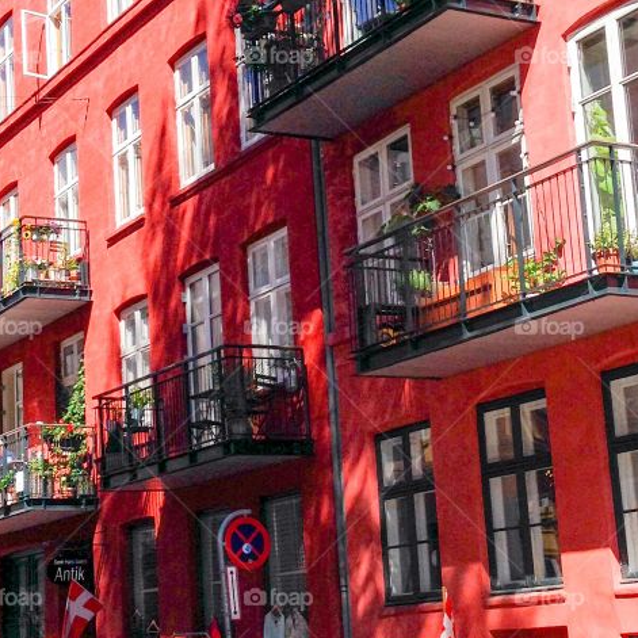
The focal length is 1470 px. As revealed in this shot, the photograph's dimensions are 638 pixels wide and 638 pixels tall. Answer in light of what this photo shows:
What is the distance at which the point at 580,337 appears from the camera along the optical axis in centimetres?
1322

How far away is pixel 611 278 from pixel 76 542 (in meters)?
12.8

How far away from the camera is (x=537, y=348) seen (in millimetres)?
13625

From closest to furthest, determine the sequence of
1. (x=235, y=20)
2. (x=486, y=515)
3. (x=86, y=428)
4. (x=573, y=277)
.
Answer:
(x=573, y=277)
(x=486, y=515)
(x=235, y=20)
(x=86, y=428)

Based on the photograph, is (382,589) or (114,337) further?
(114,337)

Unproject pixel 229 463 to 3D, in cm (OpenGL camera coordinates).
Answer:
(-106, -172, -1744)

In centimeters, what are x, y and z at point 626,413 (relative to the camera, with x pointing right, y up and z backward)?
(268, -83, -1297)

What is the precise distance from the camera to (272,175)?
1813 cm

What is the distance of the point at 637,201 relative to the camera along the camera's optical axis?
12484 millimetres

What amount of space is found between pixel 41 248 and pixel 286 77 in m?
8.02

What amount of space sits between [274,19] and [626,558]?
7.22m

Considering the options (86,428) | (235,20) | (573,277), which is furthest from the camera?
(86,428)

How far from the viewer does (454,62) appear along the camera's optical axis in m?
15.1

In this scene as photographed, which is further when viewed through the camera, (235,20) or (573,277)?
(235,20)

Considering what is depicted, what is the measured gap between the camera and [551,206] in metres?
13.2

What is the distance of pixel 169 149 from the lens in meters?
20.6

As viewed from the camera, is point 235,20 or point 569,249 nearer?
point 569,249

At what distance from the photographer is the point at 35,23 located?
25353mm

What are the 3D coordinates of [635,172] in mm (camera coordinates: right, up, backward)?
(2662, 1232, -12481)

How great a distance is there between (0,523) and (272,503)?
6.96 metres

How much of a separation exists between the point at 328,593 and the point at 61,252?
854 cm

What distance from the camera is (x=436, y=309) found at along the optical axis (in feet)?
46.9

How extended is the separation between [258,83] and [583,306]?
611cm
